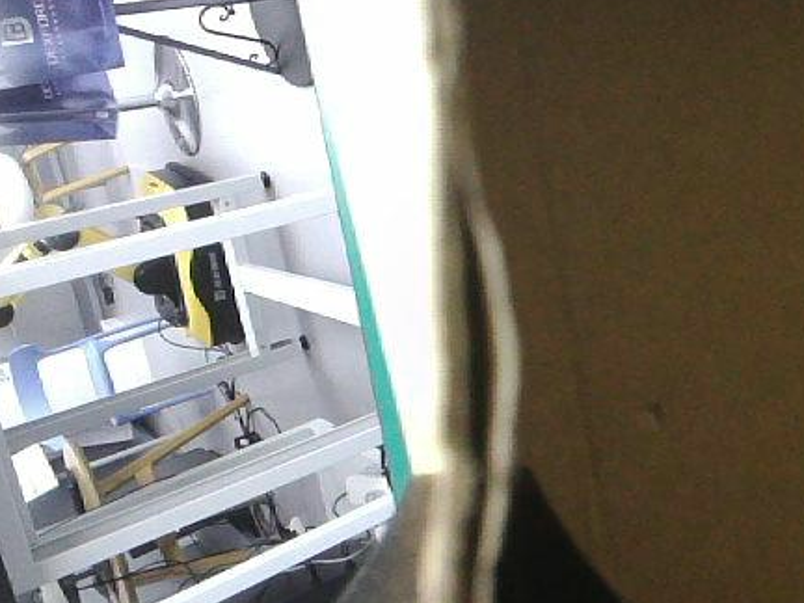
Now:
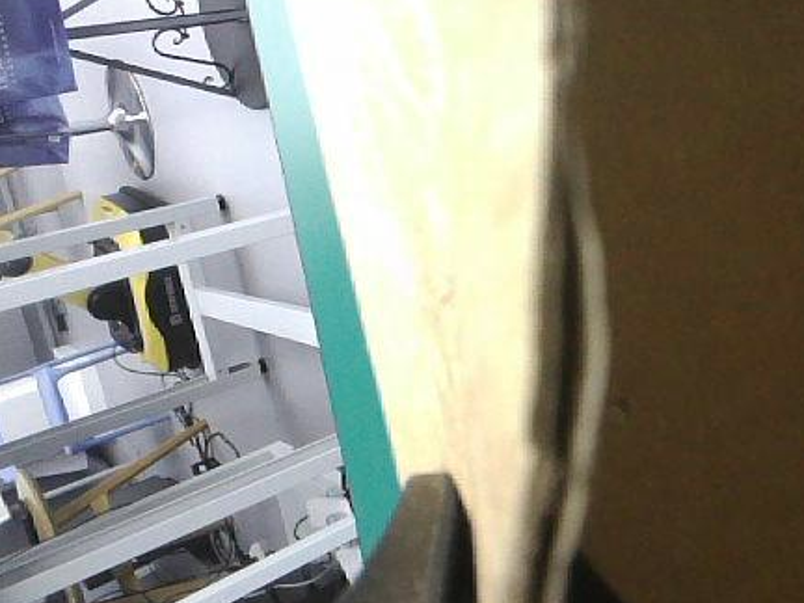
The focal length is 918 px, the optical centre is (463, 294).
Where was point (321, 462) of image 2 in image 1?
[361, 440]
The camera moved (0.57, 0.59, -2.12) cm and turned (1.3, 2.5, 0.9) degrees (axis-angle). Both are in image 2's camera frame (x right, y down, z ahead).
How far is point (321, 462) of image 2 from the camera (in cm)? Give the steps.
Match in image 1: (361, 440)
Lens distortion: small
With the camera's turn undone = (361, 440) rotated by (-1.3, -2.5, -0.9) degrees = (322, 464)
Parallax in y = 464 − 462 = 2 px, too small to triangulate
Depth ≈ 348.6 cm
